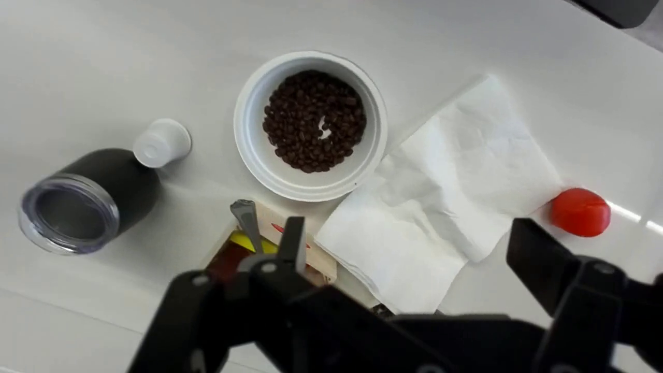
I want to know how far the paper towel at pixel (476,166) is from the camera. (in centimetres) No need to be exact. Answer in a sentence. -> From the viewpoint of this photo, the paper towel at pixel (476,166) is 45cm away.
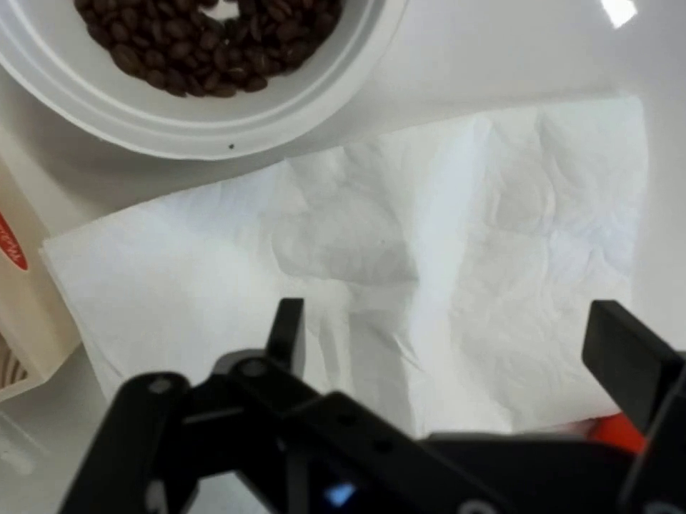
I want to know how far the surface at (234,231) is from the camera. (in centimetres) No need to be exact. Answer in a sentence. -> From the viewpoint of this photo, the surface at (234,231) is 25cm away.
